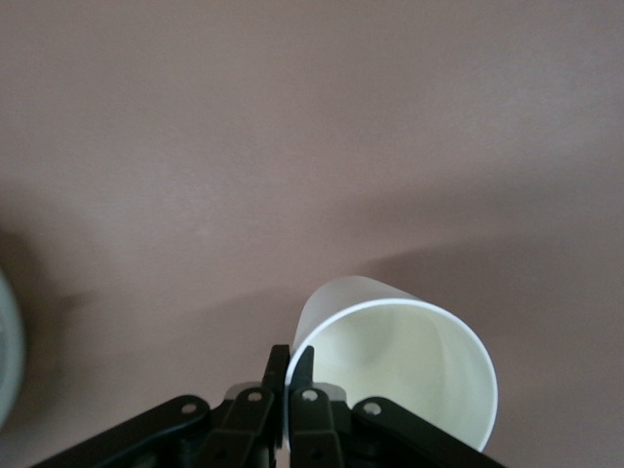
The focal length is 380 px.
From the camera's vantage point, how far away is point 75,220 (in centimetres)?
29.8

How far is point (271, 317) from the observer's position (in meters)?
0.30

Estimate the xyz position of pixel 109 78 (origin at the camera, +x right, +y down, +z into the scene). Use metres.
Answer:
(-0.158, -0.123, 0.287)

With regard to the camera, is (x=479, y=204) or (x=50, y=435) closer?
(x=479, y=204)

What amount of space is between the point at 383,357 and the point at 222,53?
24.7 centimetres

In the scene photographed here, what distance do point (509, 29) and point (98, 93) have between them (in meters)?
0.32

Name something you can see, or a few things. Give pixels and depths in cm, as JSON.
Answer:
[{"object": "cup", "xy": [400, 375], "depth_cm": 21.6}]

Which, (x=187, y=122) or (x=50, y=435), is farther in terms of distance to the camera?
(x=50, y=435)

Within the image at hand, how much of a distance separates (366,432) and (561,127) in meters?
0.29

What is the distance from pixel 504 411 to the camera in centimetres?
30.9

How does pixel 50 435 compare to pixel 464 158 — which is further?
pixel 50 435

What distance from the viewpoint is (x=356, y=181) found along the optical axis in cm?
29.3

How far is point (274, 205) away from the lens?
0.29m

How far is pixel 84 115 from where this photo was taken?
0.29 meters

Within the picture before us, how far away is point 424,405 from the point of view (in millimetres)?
191

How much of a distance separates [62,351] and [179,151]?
19.2 centimetres

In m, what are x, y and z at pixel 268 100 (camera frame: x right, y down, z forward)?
(-0.035, -0.105, 0.288)

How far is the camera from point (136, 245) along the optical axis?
0.30m
